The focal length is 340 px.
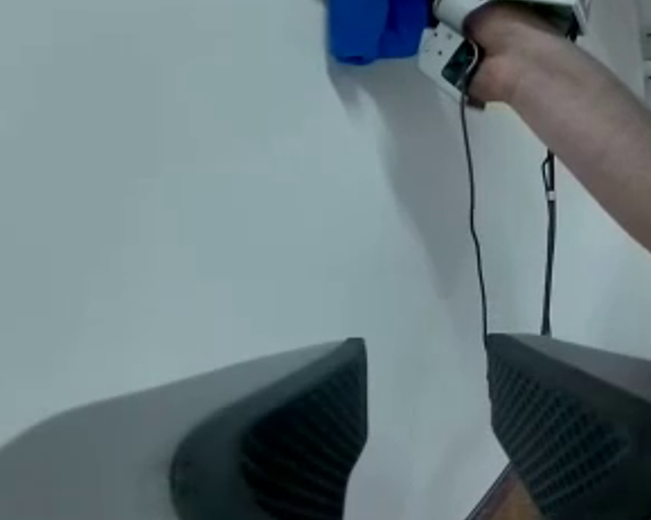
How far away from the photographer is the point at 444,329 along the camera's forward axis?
496mm

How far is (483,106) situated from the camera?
0.796 ft

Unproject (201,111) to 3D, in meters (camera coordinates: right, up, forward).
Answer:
(-0.094, 0.102, 0.233)

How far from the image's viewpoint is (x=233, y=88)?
9.41 inches

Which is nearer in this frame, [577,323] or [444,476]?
[444,476]

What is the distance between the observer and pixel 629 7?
1036 mm

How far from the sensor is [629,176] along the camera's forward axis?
173 mm

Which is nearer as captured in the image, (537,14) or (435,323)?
(537,14)

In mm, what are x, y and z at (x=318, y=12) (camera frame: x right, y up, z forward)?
(-17, 216, 254)

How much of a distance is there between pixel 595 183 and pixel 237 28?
302 mm

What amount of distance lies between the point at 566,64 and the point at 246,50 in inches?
9.64

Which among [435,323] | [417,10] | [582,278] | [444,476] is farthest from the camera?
[582,278]

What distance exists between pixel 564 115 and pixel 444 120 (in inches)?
8.64

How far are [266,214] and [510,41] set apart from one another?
23.9 cm

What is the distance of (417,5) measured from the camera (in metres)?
0.243

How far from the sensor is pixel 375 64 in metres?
0.305

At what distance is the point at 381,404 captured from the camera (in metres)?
0.447

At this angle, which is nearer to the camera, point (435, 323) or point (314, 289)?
point (314, 289)

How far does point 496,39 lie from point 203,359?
0.341m

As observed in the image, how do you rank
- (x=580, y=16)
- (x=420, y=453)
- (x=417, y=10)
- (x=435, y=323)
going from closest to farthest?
1. (x=580, y=16)
2. (x=417, y=10)
3. (x=435, y=323)
4. (x=420, y=453)

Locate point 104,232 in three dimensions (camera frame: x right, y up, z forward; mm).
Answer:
(-148, 12, 222)

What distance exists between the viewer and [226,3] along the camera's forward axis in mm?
212

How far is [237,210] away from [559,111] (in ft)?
0.847
